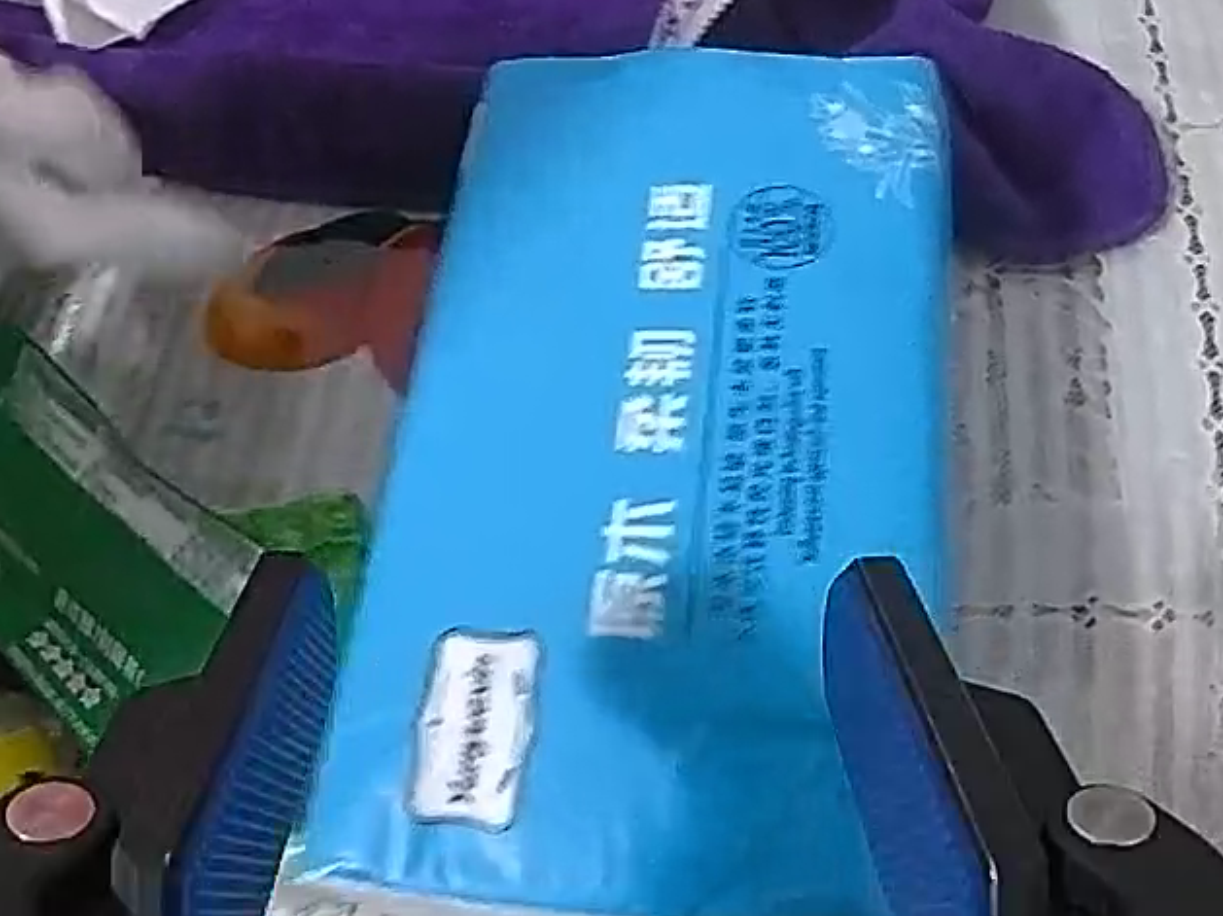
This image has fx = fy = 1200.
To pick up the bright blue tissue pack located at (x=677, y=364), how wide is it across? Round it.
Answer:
8 centimeters
